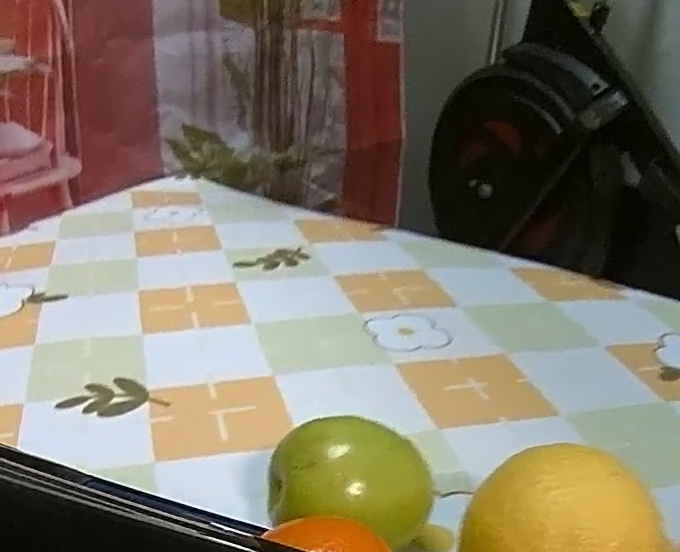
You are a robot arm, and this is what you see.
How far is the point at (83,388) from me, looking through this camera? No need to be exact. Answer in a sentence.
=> The camera is 12 inches from the point at (83,388).
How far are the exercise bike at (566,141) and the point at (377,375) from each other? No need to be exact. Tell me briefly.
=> Estimated: 36 inches.
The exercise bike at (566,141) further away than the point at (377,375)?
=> yes
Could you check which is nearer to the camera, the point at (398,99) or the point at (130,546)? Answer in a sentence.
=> The point at (130,546) sits closer.
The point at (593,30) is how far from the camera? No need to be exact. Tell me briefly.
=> Close to 43 inches.
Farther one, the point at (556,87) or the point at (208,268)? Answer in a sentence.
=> The point at (556,87) is deeper.
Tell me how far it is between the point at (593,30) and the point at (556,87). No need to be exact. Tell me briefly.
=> Just about 4 inches.
